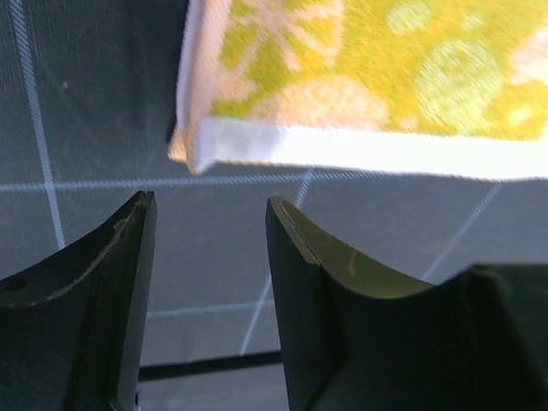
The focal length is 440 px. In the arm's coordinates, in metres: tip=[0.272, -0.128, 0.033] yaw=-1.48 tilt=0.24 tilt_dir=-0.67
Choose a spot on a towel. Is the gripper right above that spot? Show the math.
Towel: pixel (381, 23)
Going straight down, the gripper lands at: (205, 175)
Gap right in the picture: about 0.054 m
Gap up in the picture: about 0.055 m
Picture right, in the arm's axes = (cos(yaw), sin(yaw)) = (cos(-1.48), sin(-1.48)) = (0.091, -0.996)
Picture up, in the arm's axes = (-sin(yaw), cos(yaw)) = (0.996, 0.091)
Move = gap right * picture right + gap up * picture up = 0.054 * (0.091, -0.996) + 0.055 * (0.996, 0.091) = (0.060, -0.049) m
Goal = tip + move = (0.272, -0.128) + (0.060, -0.049) = (0.332, -0.177) m
Distance to move = sqrt(0.060^2 + (-0.049)^2) = 0.077 m
Lined up (within 0.02 m)? 0.077 >= 0.02, so no
